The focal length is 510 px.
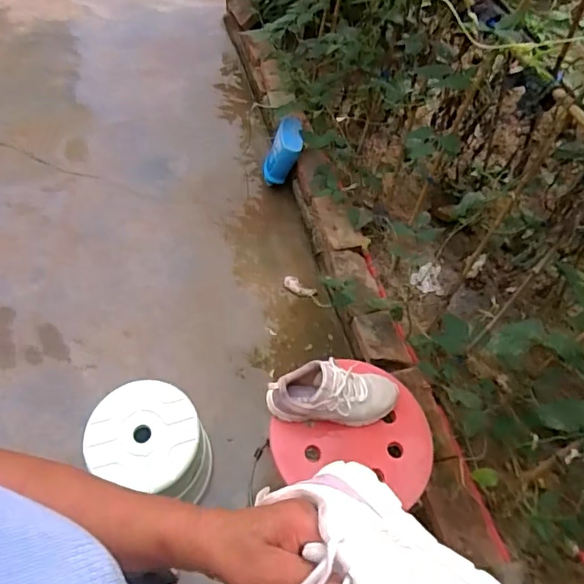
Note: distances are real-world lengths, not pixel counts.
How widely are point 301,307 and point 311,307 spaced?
0.111 feet

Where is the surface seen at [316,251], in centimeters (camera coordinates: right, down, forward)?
(7.5, -13.7, 165.1)

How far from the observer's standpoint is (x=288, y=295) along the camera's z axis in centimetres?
163.9

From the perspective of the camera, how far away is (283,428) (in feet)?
3.28

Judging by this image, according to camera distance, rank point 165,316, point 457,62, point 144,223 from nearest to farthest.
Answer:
1. point 457,62
2. point 165,316
3. point 144,223

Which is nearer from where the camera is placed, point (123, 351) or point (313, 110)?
point (123, 351)

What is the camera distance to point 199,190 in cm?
178.8

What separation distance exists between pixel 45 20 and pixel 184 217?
1415mm

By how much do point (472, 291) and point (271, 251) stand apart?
0.66m

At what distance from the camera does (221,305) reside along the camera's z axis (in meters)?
1.61

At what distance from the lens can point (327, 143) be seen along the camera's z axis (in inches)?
67.40

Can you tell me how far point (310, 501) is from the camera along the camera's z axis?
0.40 meters

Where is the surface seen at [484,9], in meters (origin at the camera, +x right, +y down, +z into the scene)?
(0.413, -0.610, 1.068)

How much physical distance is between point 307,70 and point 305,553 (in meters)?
1.68

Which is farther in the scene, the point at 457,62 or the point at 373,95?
the point at 373,95

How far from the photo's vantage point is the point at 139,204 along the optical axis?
68.71 inches

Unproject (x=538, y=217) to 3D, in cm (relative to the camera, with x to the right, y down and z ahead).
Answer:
(70.1, -22.1, 149.2)

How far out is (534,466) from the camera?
1174 millimetres

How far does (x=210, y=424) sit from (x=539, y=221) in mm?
1093

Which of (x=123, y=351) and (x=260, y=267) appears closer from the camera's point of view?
(x=123, y=351)

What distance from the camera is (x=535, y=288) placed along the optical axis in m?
1.64

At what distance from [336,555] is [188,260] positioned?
1.39 metres

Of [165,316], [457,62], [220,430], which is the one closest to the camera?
[457,62]
